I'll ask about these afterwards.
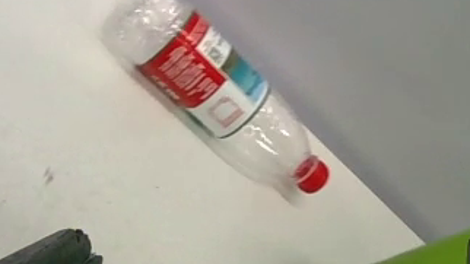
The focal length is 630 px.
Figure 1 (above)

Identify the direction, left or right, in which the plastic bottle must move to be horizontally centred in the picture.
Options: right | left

right

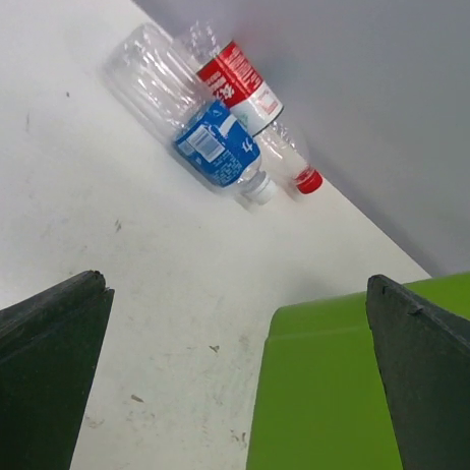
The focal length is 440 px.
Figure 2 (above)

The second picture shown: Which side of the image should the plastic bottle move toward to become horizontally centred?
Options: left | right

right

